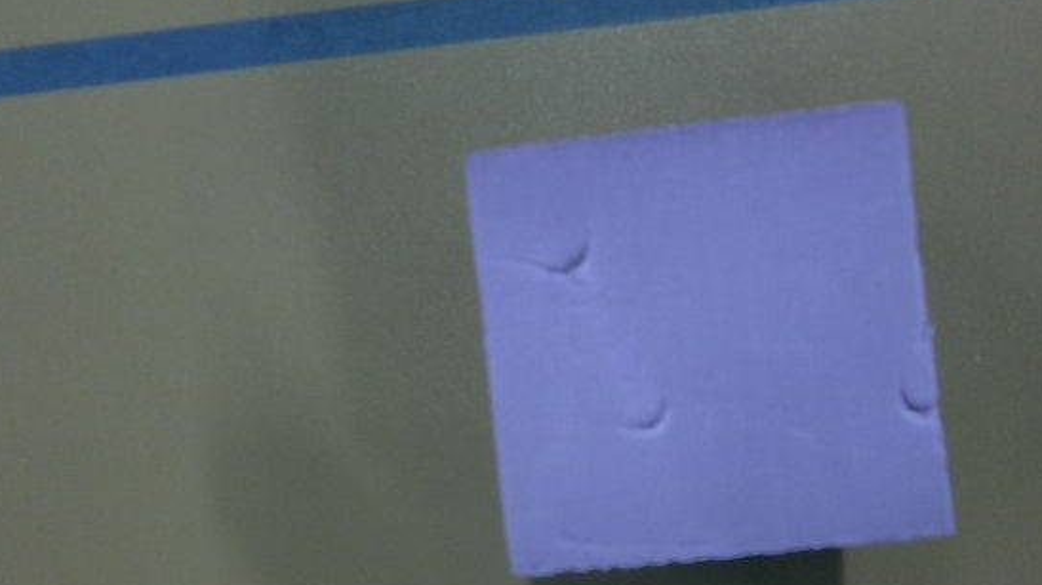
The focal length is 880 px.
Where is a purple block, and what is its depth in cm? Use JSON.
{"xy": [715, 387], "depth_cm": 12.0}
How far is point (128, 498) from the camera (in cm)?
18.9
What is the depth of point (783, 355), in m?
0.119
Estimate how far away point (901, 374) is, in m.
0.118
